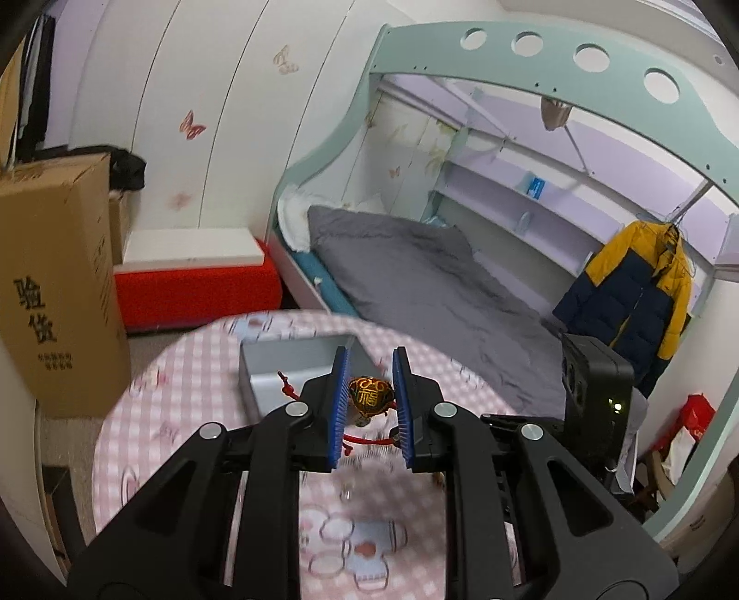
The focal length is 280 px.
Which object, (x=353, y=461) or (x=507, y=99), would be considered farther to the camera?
(x=507, y=99)

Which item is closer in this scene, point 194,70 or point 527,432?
point 527,432

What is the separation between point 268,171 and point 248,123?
275 mm

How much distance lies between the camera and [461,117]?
5.495ft

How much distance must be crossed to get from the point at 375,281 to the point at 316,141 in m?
0.821

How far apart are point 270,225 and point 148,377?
1.280 m

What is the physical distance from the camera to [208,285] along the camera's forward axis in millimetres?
1026

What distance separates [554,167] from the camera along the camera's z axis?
53.70 inches

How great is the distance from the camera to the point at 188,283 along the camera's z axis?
3.163 feet

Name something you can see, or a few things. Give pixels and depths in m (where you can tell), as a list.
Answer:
- grey box (286, 369): 0.266 m
- grey cover (439, 286): 1.211 m
- brown cardboard box (55, 286)
- gold charm (366, 393): 0.105 m

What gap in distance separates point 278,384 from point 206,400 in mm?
100

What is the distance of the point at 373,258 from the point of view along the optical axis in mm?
1222

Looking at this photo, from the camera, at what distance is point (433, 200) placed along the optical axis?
2047mm

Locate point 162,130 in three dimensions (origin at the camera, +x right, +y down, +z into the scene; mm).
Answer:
(-890, -658, 834)

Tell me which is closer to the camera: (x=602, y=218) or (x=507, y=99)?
(x=602, y=218)

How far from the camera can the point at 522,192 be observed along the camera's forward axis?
4.693 ft

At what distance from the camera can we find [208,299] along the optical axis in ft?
3.474

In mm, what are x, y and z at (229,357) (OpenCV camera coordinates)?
(-179, 92, 320)
